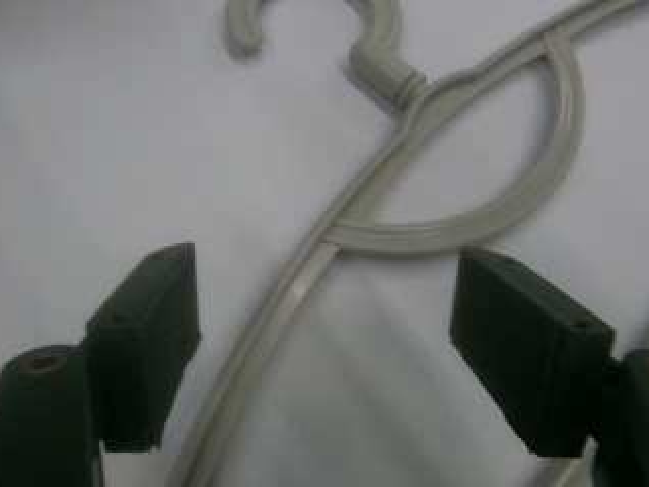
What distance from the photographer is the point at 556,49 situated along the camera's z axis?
16.8 centimetres

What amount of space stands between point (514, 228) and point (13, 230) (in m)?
0.16

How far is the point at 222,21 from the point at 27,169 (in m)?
0.09

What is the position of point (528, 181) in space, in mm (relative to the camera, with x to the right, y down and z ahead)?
(65, -20, 147)

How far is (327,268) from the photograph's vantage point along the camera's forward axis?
0.439 ft

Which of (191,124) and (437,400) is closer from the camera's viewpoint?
(437,400)

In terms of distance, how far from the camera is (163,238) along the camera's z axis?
133mm

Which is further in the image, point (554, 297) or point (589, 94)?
point (589, 94)

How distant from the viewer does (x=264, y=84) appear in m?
0.16

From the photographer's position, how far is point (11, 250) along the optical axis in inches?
5.00

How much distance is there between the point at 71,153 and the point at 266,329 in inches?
3.53

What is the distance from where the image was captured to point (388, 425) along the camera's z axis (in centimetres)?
11.9

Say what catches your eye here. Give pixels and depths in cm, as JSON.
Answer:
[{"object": "bar", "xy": [303, 295], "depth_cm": 12.8}]

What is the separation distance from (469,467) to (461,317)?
1.86 inches

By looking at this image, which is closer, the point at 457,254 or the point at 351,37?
the point at 457,254

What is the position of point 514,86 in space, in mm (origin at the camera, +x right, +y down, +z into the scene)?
(69, -57, 167)

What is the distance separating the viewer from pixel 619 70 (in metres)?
0.17

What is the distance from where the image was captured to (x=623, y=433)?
0.06m
